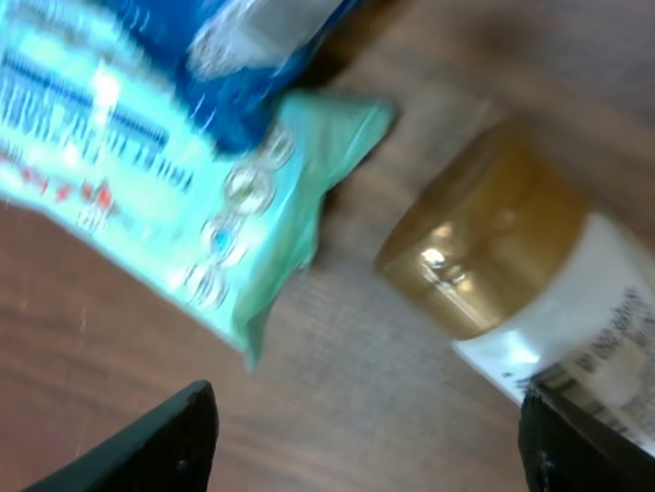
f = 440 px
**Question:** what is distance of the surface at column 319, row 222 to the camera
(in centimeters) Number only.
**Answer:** 15

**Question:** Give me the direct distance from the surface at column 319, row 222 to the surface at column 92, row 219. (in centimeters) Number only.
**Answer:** 7

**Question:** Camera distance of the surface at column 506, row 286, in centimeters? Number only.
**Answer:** 9

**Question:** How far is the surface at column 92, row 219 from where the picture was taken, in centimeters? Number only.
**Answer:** 14

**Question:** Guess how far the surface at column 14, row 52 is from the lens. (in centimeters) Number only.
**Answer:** 13

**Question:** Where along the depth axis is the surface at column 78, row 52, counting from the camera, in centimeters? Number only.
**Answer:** 12

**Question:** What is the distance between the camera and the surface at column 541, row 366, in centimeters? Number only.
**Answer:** 9

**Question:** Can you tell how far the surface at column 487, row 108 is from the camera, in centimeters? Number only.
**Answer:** 12

